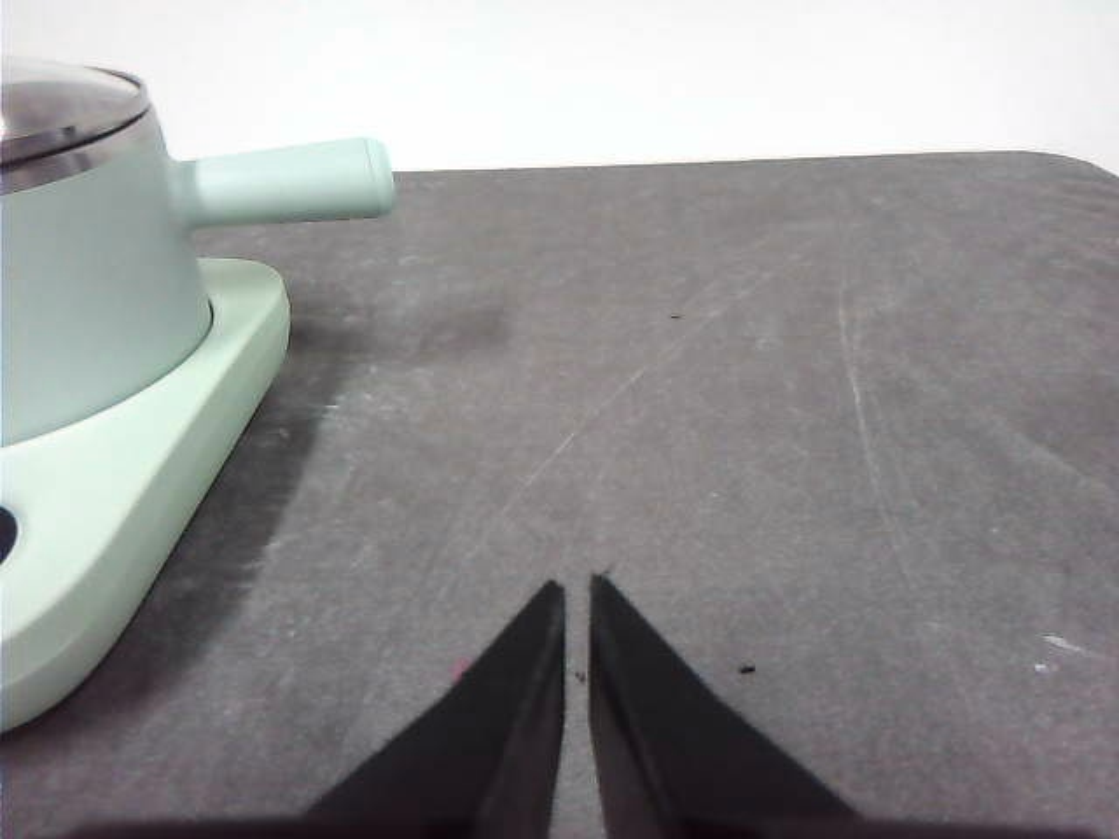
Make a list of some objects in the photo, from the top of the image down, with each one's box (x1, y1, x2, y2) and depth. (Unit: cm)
light green cooking pot: [0, 59, 393, 444]; 27.5 cm
light green stove base: [0, 259, 288, 731]; 24.4 cm

